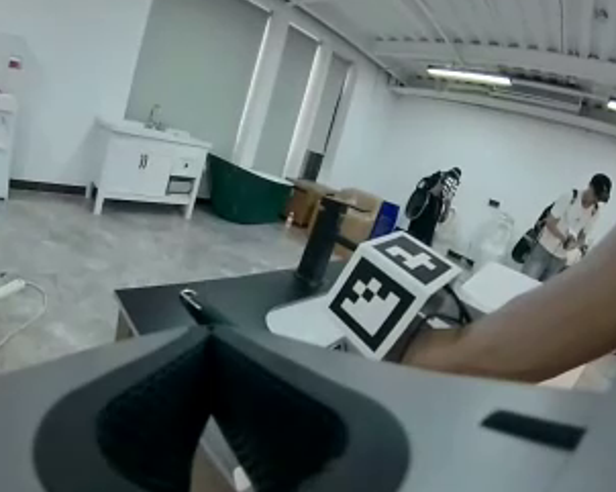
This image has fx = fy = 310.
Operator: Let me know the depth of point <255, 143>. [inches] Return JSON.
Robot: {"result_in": 136.7}
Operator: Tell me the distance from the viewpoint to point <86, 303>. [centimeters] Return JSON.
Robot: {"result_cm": 124.3}
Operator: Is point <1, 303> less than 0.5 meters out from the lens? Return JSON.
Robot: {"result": false}
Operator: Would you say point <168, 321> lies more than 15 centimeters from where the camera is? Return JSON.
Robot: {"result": true}
